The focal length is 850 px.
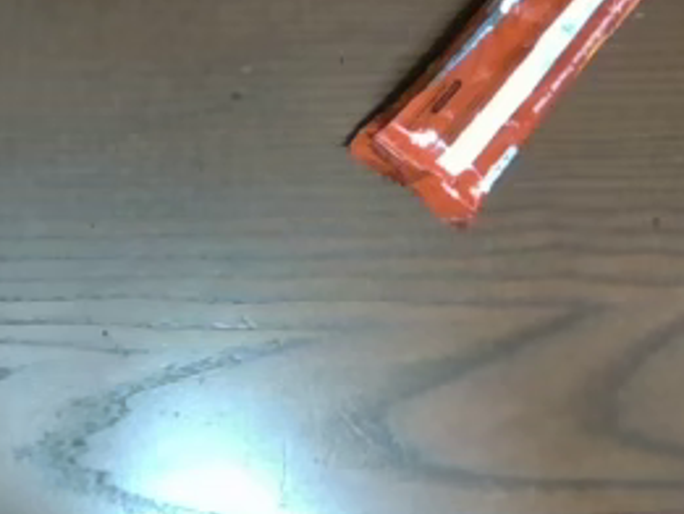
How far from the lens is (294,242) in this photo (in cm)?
30.6

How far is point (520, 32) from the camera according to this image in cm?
29.4

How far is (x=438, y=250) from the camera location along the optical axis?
32.2cm

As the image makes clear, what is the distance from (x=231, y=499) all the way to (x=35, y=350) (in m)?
0.091

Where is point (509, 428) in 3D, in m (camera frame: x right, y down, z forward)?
(0.065, 0.067, 0.345)

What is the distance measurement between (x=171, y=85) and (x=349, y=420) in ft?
0.459

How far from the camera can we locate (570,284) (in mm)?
340

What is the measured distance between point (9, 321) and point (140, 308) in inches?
1.73

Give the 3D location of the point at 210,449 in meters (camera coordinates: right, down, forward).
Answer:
(-0.048, 0.069, 0.312)

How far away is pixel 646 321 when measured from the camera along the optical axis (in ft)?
1.156

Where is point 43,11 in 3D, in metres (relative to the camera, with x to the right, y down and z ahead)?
(-0.098, -0.080, 0.268)

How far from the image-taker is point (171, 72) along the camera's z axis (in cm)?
28.3

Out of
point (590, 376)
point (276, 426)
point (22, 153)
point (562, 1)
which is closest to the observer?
point (22, 153)

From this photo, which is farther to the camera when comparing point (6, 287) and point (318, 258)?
point (318, 258)

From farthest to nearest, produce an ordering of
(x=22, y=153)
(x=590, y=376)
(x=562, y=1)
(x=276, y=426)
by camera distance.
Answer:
(x=590, y=376) > (x=276, y=426) > (x=562, y=1) > (x=22, y=153)

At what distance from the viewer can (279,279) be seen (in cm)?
30.7

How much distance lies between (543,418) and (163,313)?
0.156m

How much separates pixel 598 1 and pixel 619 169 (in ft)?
0.228

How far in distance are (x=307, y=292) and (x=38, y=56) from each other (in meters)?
0.124

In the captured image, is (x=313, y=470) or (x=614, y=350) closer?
(x=313, y=470)

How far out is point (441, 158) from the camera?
0.976 ft

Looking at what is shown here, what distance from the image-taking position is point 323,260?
310mm
